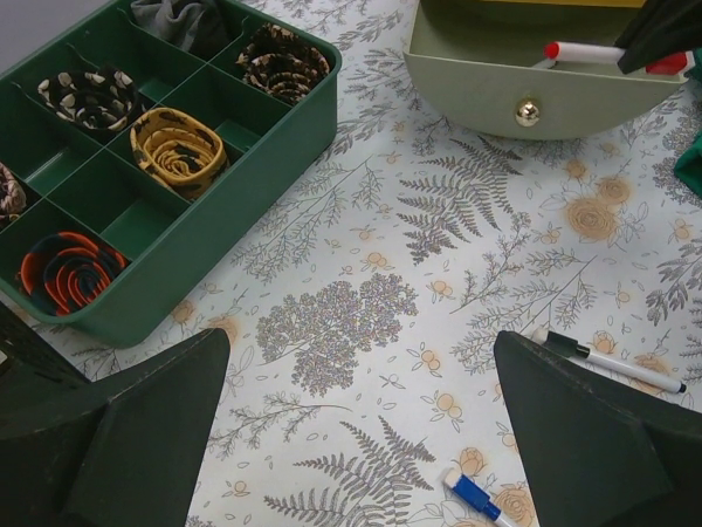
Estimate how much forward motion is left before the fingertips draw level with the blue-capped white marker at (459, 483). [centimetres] 1.2 centimetres
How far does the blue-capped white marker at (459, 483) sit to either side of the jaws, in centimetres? right: 6.4 centimetres
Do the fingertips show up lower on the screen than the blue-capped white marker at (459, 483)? no
